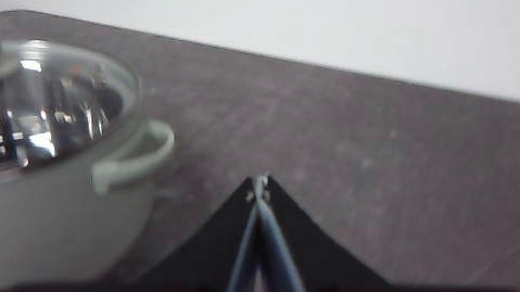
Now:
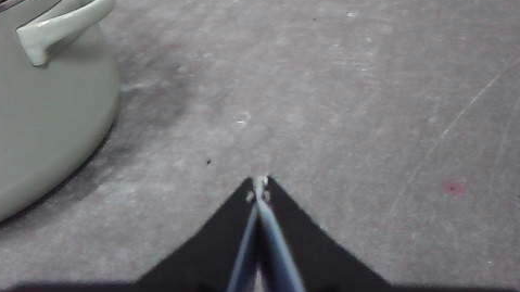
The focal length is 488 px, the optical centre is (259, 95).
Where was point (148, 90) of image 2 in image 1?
[173, 200]
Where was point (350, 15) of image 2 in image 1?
[365, 163]
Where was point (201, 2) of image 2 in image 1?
[233, 112]
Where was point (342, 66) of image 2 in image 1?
[350, 220]
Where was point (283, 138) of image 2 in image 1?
hidden
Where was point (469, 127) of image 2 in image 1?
out of view
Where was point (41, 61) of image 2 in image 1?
[104, 193]
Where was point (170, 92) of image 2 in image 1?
[194, 208]
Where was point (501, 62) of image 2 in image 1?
[492, 253]
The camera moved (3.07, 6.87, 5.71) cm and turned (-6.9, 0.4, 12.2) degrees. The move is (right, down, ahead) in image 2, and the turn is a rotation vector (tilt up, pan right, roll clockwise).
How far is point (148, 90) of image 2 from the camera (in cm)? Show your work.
In image 1: (173, 200)
Lens distortion: small
Corrected for the turn = (173, 200) rotated by (6.9, -0.4, -12.2) degrees = (189, 156)
Parallax in y = 156 − 90 = 66 px
Pixels from centre = 156 − 95 = 61 px
Depth = (focal length × move down − pixels from centre × move ahead) / parallax = (488 × 6.87 − 61 × 5.71) / 66 = (3352.56 − 348.31) / 66 = 3004.25 / 66 = 45.5 cm
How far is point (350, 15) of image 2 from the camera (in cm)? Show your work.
In image 1: (365, 163)
Lens distortion: small
Corrected for the turn = (365, 163) rotated by (6.9, -0.4, -12.2) degrees = (366, 81)
Parallax in y = 81 − 15 = 66 px
Pixels from centre = 81 − 95 = -14 px
Depth = (focal length × move down − pixels from centre × move ahead) / parallax = (488 × 6.87 − (-14) × 5.71) / 66 = (3352.56 − (-79.94)) / 66 = 3432.5 / 66 = 52.0 cm
